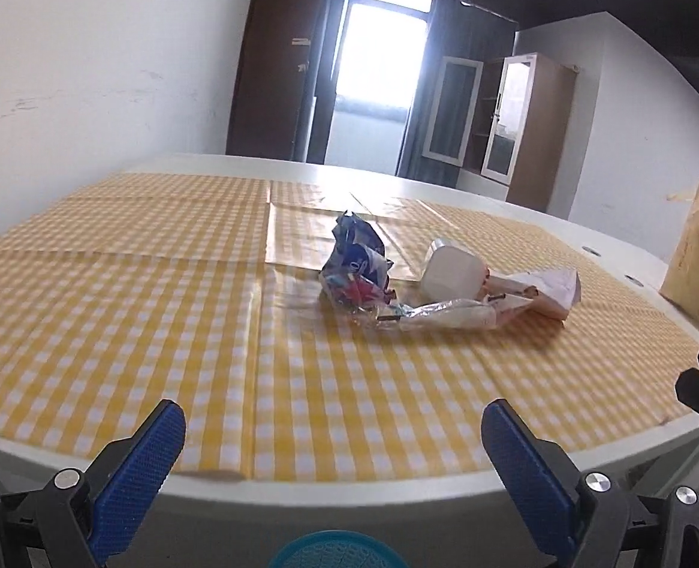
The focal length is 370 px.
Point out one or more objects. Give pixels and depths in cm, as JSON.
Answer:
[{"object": "yellow checked cloth", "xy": [147, 326], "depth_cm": 25.7}]

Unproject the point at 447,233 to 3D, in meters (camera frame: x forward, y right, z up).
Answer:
(0.688, 0.189, 0.099)

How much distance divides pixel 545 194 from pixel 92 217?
2.89 m

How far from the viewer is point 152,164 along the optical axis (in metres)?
0.88

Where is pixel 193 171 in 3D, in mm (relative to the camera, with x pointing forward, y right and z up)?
(840, -387, 287)

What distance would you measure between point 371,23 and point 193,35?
8.674 ft

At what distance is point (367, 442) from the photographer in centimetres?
20.4

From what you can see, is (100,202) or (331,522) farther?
(100,202)

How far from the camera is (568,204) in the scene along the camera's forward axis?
7.696 ft

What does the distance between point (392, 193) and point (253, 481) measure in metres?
0.87

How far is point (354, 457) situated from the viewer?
0.626 ft

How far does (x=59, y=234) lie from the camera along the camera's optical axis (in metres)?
0.38

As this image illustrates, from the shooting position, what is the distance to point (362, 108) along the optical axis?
3.46 m

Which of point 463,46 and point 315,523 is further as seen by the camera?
point 463,46

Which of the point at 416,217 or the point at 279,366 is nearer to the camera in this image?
the point at 279,366

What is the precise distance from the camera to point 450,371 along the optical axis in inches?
11.23

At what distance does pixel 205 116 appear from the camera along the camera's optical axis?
1636 mm

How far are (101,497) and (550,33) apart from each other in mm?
3765
